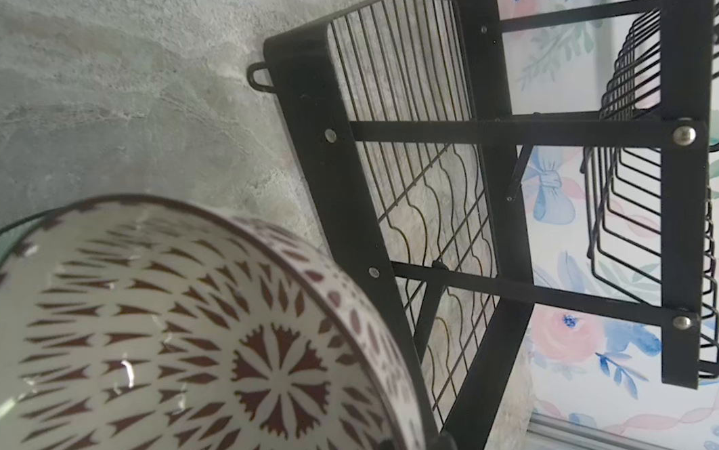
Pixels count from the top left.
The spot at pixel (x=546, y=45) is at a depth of 536 mm.
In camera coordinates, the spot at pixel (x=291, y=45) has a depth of 261 mm.
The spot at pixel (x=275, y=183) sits 319 mm from the camera.
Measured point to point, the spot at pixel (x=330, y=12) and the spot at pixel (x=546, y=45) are 320 mm apart.
